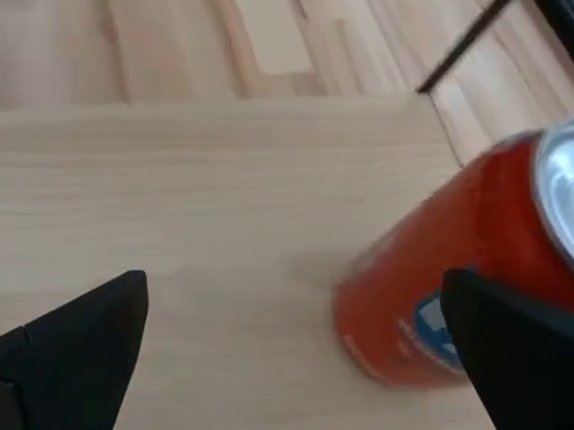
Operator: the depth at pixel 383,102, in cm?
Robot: 28.0 centimeters
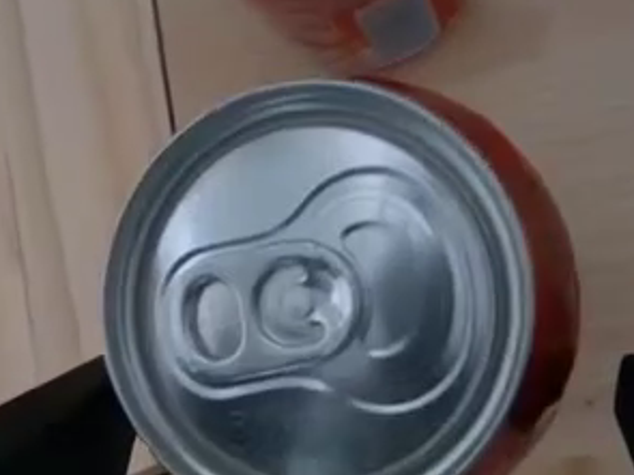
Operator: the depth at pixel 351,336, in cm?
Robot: 8.5 centimeters
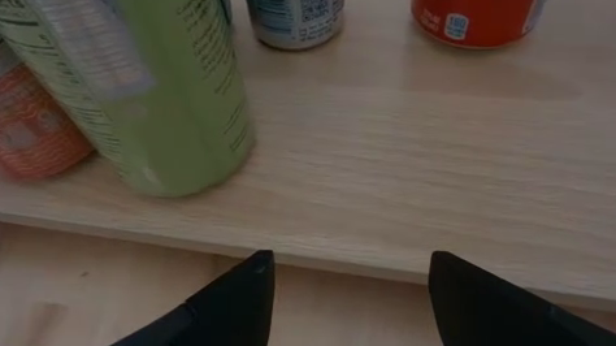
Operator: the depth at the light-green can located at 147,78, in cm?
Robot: 13.4 centimeters
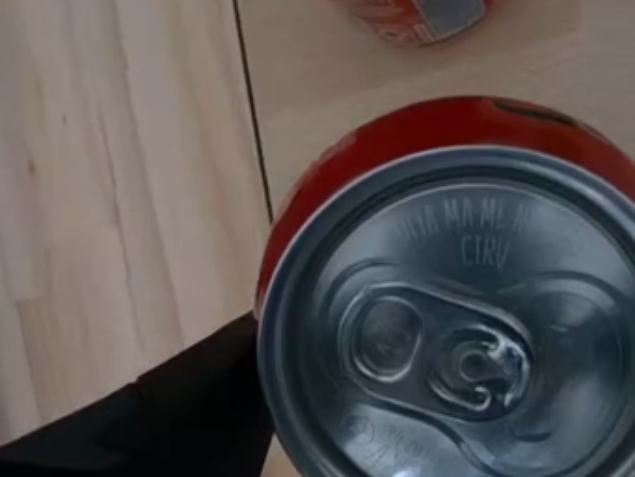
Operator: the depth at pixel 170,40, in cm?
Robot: 28.7 centimeters
